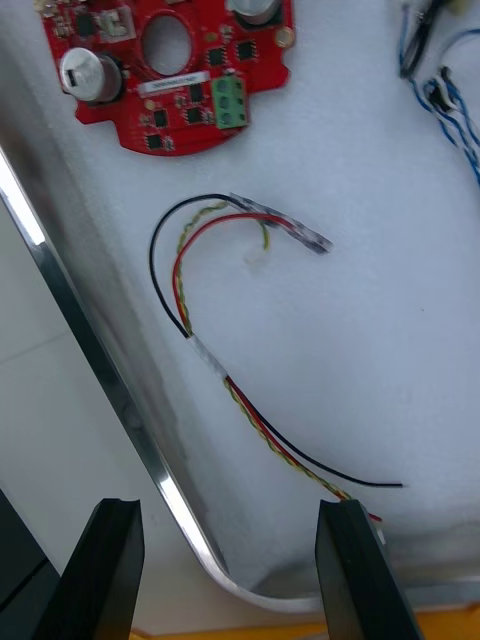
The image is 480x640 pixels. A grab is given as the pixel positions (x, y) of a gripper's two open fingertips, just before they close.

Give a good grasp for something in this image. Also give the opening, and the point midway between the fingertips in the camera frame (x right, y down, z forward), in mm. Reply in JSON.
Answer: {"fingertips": [[97, 15], [99, 133]], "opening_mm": 38, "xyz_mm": [-50, -90, 146]}

